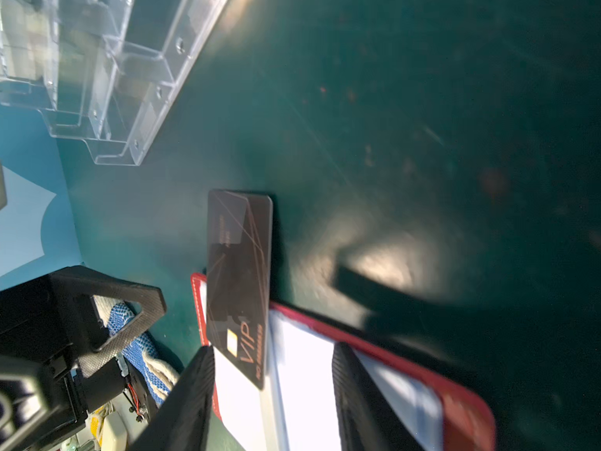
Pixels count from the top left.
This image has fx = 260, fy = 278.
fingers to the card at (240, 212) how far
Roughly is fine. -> The fingertips are 6 centimeters from the card at (240, 212).
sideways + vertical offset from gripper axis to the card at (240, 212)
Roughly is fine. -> To center the card at (240, 212) on the tool axis, the gripper moves 2 centimeters to the left and 3 centimeters up.
